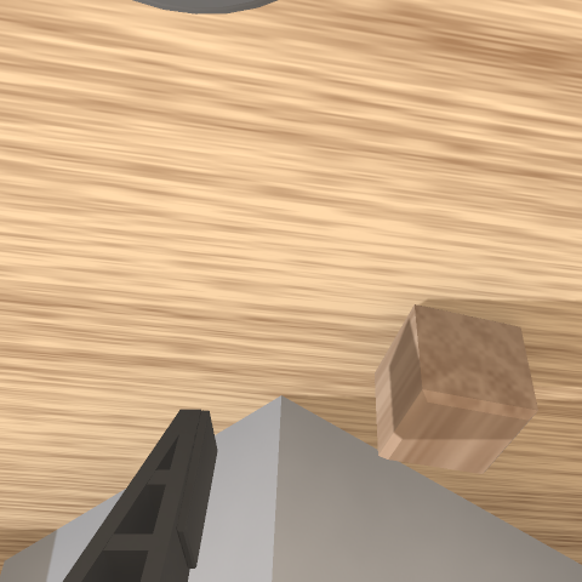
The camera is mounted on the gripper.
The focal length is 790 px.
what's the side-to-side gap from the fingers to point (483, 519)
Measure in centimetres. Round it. 2 cm to the right
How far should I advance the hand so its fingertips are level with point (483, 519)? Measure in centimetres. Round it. 3 cm
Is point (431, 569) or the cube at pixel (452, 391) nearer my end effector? The cube at pixel (452, 391)
